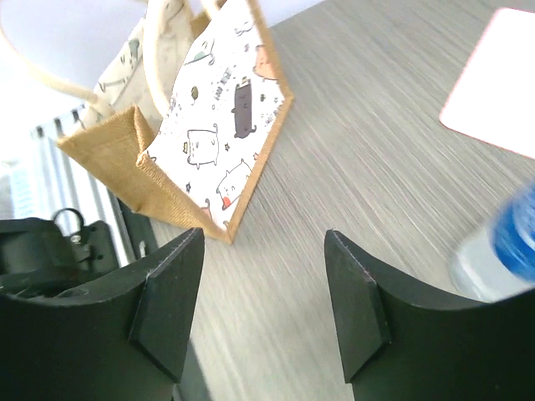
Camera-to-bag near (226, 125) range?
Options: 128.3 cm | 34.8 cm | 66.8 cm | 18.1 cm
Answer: 34.8 cm
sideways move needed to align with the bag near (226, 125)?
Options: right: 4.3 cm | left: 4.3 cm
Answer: left: 4.3 cm
